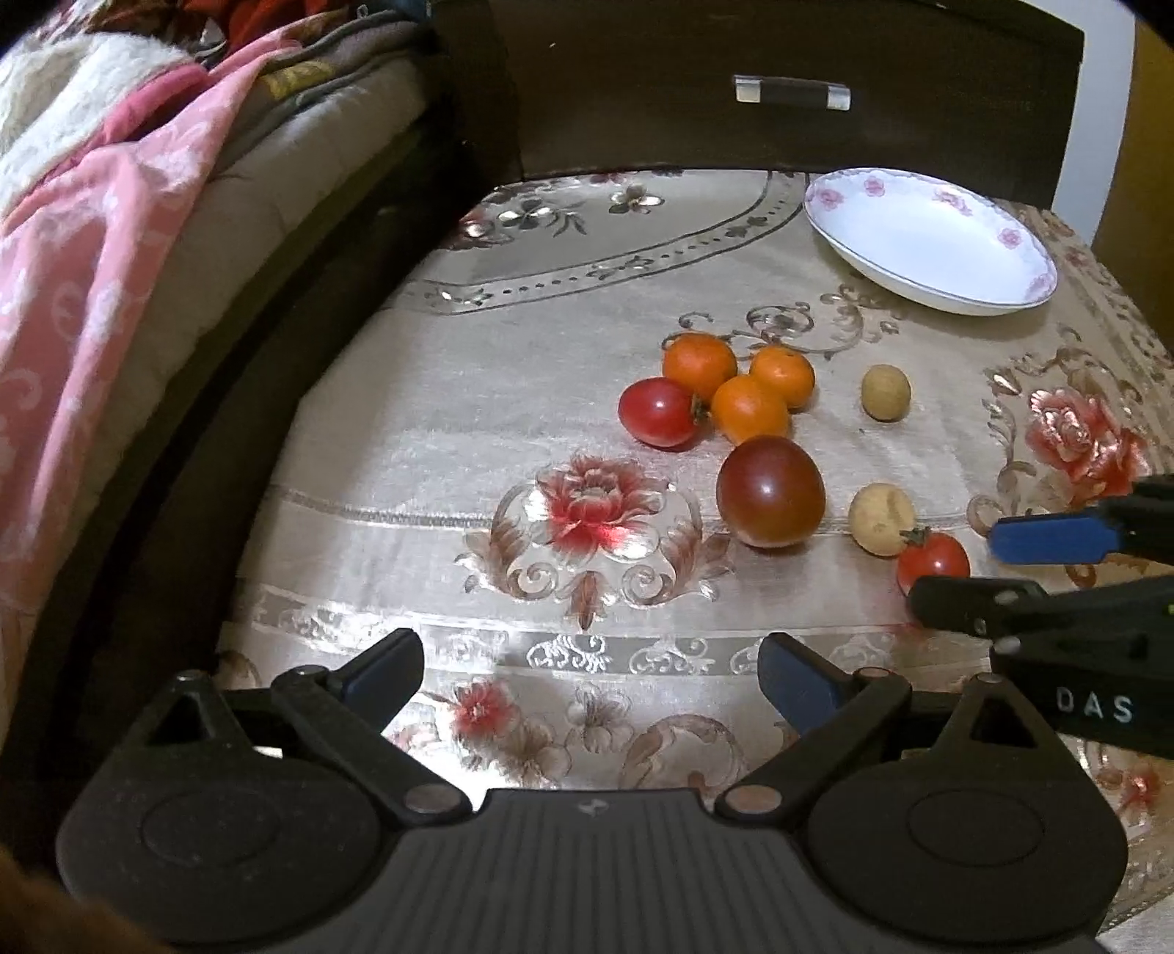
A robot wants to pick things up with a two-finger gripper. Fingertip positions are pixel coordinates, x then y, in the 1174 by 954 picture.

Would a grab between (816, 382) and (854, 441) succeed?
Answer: No

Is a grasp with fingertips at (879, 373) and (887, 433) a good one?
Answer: Yes

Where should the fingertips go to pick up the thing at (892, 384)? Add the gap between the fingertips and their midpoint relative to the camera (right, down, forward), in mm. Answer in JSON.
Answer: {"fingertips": [[813, 384], [947, 408]], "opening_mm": 71, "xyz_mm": [140, -54, 231]}

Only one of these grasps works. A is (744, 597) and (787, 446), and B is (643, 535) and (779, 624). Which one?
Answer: A

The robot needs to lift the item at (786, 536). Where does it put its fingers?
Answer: [[688, 493], [844, 536]]

